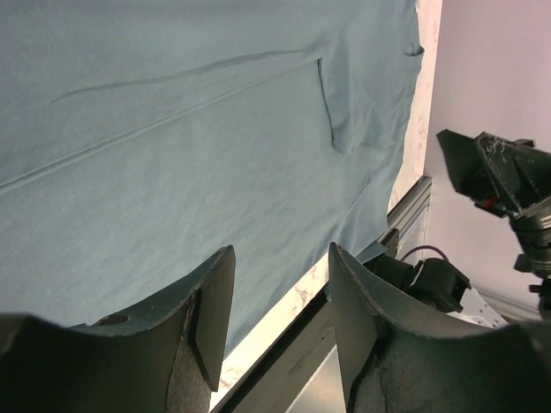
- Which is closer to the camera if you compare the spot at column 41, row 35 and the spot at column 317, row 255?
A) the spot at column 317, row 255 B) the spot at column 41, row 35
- B
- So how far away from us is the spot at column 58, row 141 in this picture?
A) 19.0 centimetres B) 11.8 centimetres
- A
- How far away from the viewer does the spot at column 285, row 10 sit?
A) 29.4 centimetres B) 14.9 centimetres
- A
